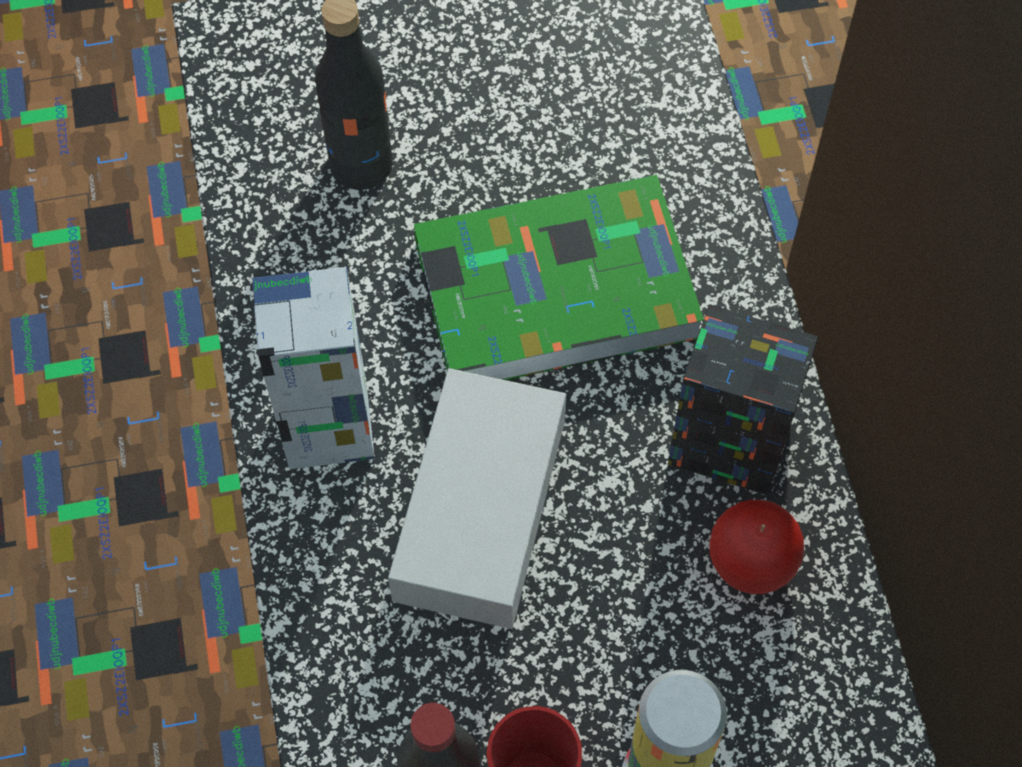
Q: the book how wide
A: 16 centimetres
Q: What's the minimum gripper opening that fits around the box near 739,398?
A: 9 centimetres
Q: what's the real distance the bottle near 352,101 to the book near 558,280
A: 24 centimetres
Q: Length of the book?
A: 23 centimetres
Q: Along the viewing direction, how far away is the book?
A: 162 centimetres
